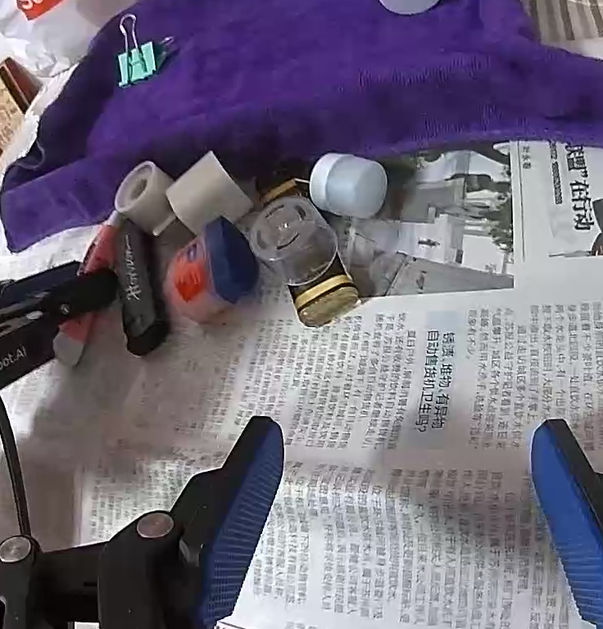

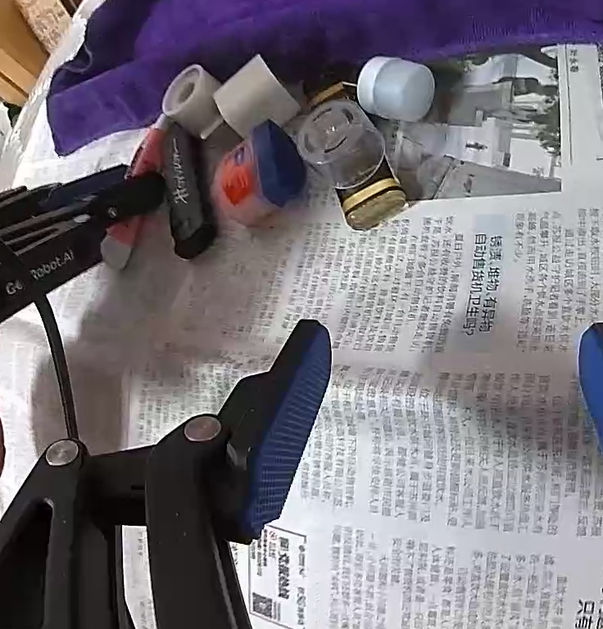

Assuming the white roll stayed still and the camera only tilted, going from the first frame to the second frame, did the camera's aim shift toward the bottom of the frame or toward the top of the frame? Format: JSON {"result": "toward the bottom of the frame"}
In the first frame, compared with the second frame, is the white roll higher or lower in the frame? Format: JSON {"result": "lower"}
